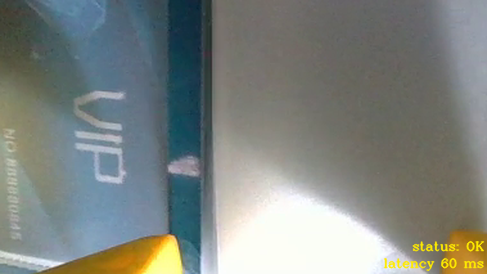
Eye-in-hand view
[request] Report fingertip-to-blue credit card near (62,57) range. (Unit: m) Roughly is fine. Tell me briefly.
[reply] About 0.07 m straight-line.
